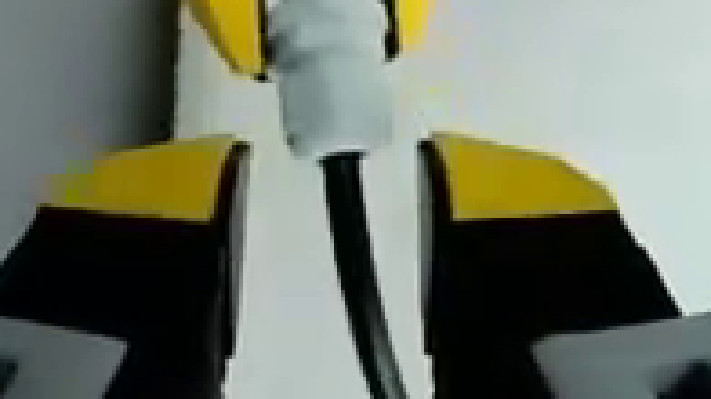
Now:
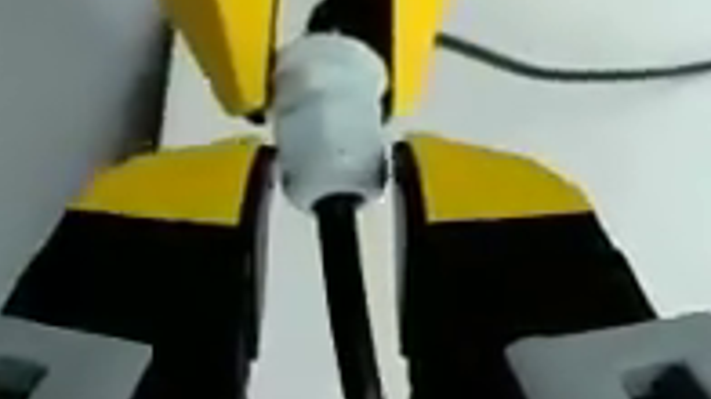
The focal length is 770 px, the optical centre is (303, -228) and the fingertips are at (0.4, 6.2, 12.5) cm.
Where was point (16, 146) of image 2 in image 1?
[37, 18]
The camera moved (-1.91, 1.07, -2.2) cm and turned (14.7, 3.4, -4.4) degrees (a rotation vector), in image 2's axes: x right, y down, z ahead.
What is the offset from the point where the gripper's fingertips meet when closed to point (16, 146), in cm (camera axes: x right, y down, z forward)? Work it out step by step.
Match in image 1: (37, 18)
Lens distortion: too large to triangulate
Depth by eye ~ 28.0 cm
Right of the camera ~ -12.1 cm
Down from the camera ~ 15.8 cm
Offset = (right, down, depth) - fingertips = (-12.1, 15.8, 28.0) - (0.4, 6.2, 12.5) = (-12.5, 9.6, 15.5) cm
If I closed now, would that point be between the fingertips? no
